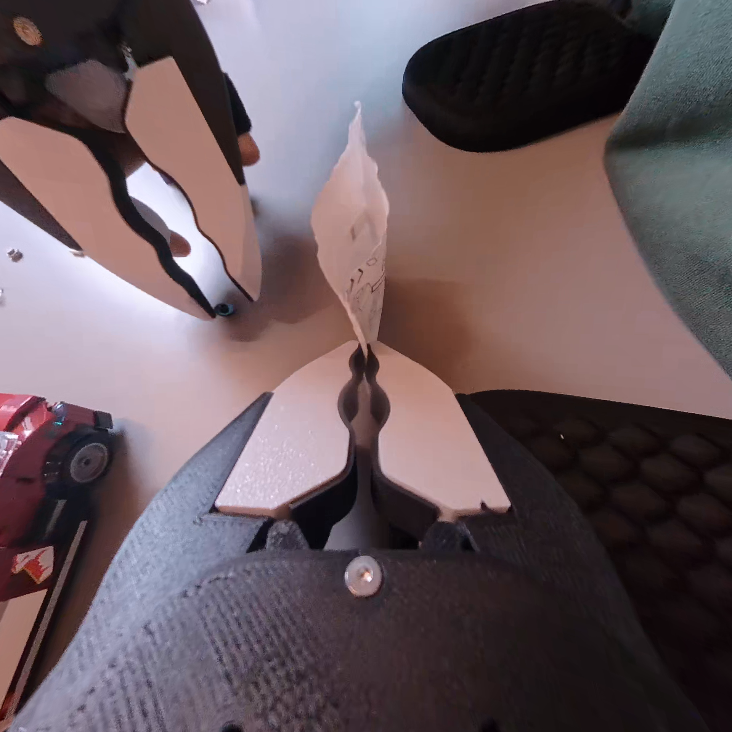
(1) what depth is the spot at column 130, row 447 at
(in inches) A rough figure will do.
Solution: 6 in
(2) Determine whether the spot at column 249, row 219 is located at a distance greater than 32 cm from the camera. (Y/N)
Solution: N
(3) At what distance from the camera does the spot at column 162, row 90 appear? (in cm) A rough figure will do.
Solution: 11 cm
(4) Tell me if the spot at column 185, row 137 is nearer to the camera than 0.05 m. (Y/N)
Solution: N
